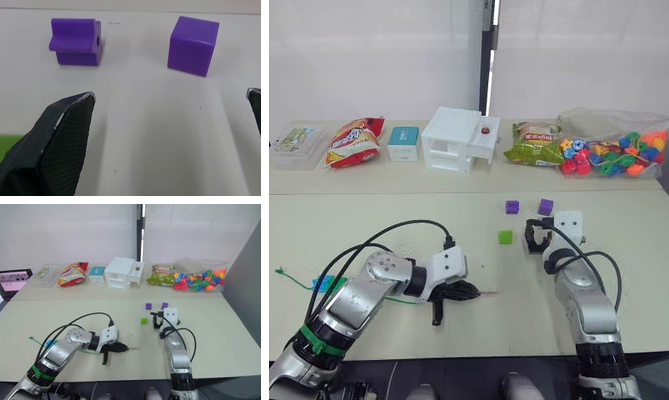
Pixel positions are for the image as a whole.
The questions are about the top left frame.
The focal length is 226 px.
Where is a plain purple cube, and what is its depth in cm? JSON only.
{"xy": [193, 45], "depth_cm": 15.7}
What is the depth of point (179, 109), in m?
0.156
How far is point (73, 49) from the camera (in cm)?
16.2
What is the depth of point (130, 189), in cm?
11.7
